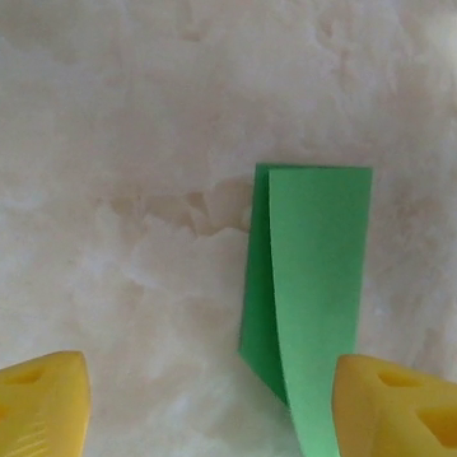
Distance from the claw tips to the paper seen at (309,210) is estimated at 188 millimetres.
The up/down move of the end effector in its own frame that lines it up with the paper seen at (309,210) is 55 millimetres down.
